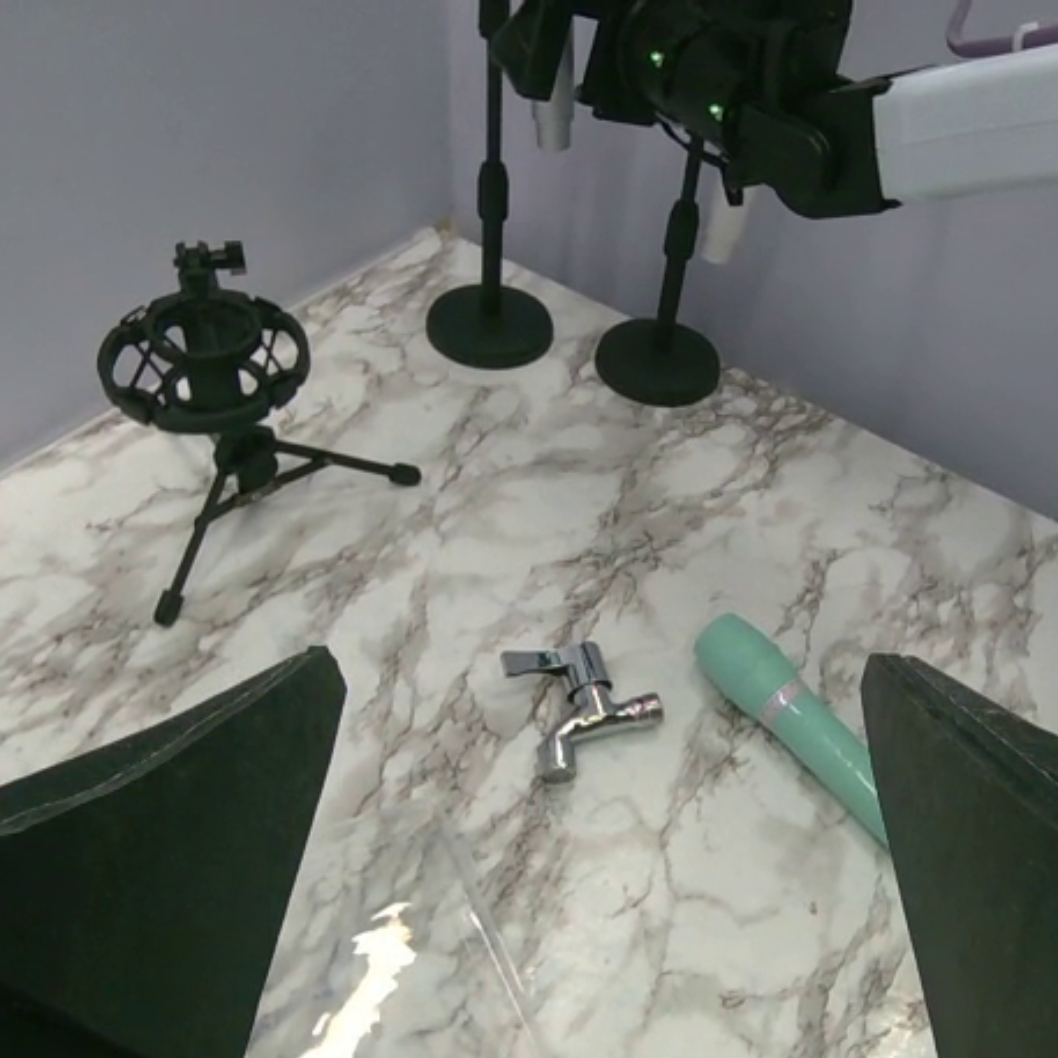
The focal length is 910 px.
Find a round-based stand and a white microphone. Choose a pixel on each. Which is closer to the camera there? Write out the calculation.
Round-based stand: at (512, 336), depth ~ 78.3 cm
White microphone: at (554, 128), depth ~ 65.0 cm
Depths: 65.0 < 78.3
Closer to the camera: white microphone
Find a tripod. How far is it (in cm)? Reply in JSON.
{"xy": [246, 457], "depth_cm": 58.3}
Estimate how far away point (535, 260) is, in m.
0.92
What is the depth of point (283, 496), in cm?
64.0
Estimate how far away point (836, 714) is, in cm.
58.7
